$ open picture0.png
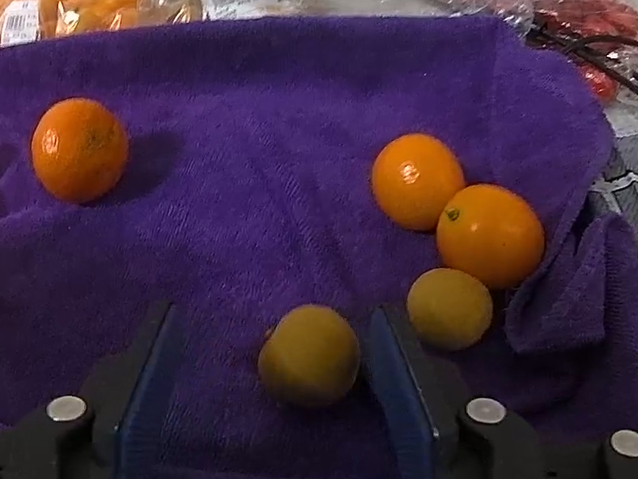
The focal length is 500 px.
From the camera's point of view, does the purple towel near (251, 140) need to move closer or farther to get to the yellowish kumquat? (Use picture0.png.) closer
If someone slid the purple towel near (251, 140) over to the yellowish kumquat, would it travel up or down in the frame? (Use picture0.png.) down
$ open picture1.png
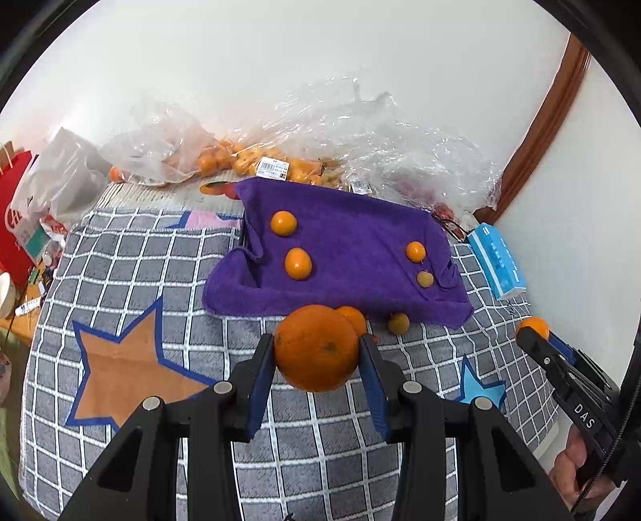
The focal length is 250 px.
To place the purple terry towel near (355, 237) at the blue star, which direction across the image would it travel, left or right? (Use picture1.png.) right
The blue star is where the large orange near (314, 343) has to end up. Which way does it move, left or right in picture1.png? right
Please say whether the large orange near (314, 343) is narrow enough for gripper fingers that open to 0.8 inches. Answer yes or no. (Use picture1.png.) no
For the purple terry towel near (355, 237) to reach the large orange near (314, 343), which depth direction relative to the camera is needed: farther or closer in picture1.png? closer
